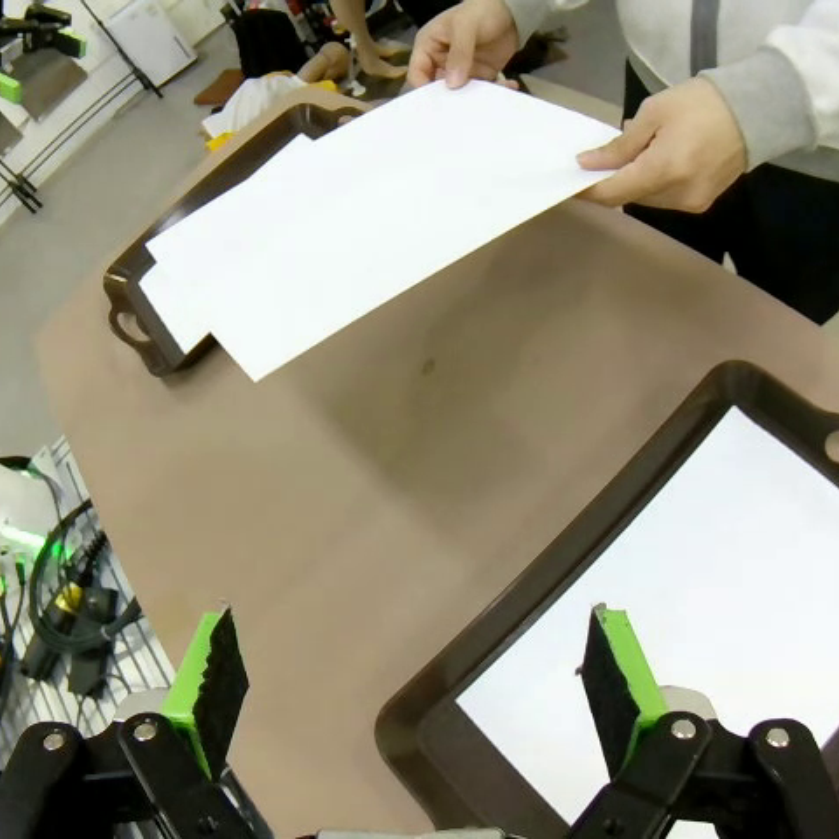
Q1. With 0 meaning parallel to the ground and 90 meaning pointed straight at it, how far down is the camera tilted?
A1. 56 deg

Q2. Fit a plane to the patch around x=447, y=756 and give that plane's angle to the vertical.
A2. 86 deg

